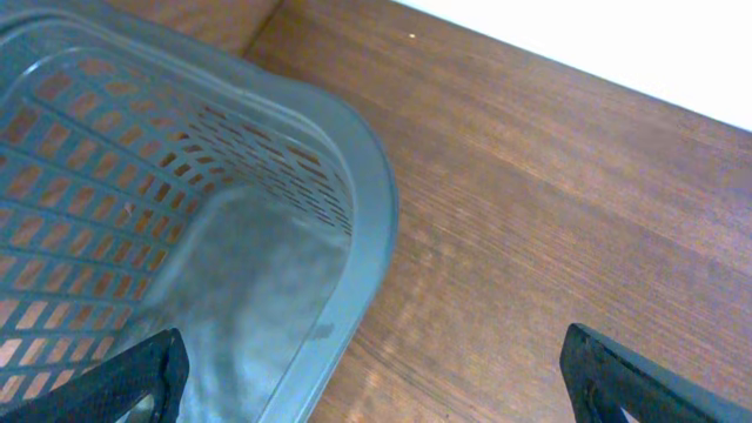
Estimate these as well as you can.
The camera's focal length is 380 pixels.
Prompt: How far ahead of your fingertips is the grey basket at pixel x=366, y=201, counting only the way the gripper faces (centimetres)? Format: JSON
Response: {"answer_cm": 7.5}

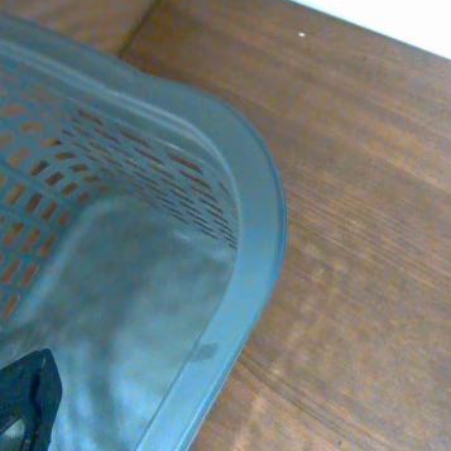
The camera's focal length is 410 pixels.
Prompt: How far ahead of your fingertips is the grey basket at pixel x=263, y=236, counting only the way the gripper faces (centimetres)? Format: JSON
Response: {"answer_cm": 6.8}

